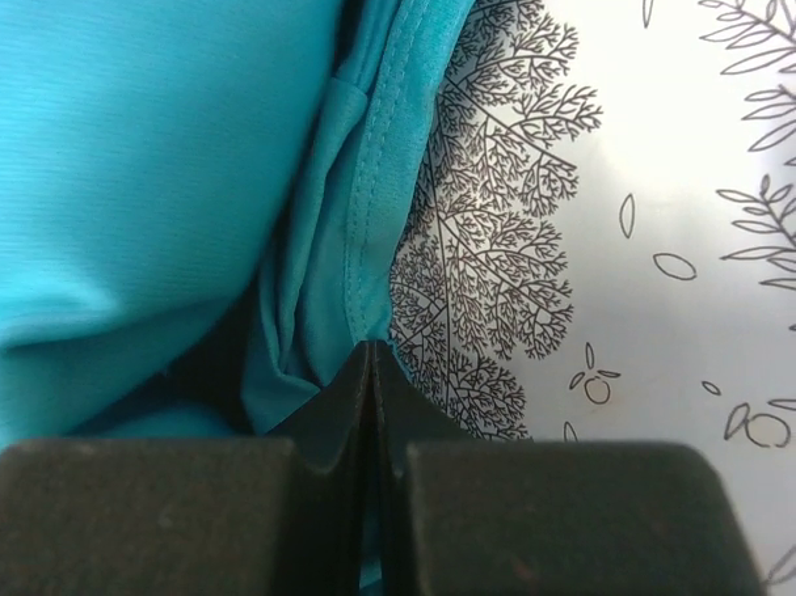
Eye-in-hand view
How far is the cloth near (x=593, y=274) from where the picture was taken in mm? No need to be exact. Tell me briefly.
About 102 mm from the camera.
